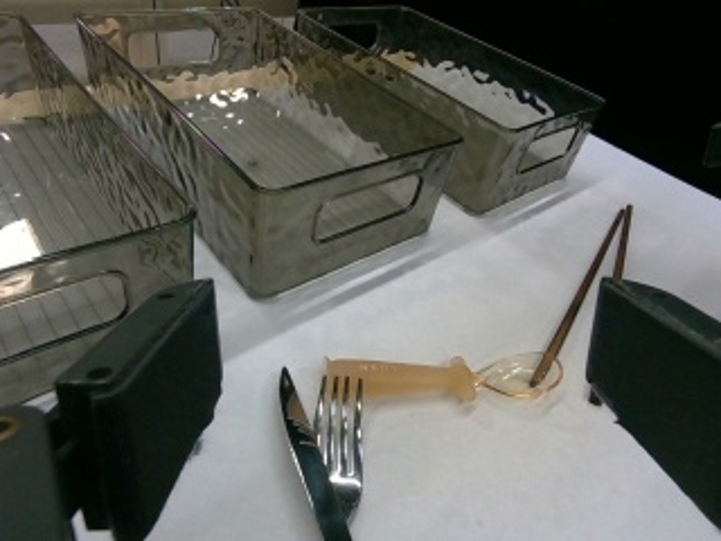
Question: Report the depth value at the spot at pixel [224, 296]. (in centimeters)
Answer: 28.1 cm

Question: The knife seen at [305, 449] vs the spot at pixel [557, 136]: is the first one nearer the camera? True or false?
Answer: True

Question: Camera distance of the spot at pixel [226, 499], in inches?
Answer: 7.8 in

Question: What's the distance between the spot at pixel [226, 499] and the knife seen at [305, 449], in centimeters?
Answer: 3.7 cm

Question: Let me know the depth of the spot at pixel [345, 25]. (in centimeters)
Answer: 52.4 cm

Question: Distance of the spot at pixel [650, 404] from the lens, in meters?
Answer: 0.073 m

